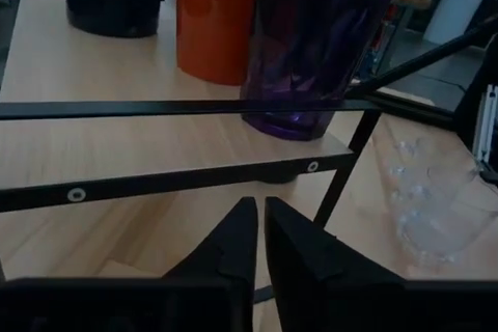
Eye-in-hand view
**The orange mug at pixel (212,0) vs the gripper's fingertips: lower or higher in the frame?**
higher

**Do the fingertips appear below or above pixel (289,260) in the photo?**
above

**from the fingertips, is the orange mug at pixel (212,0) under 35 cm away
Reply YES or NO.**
YES

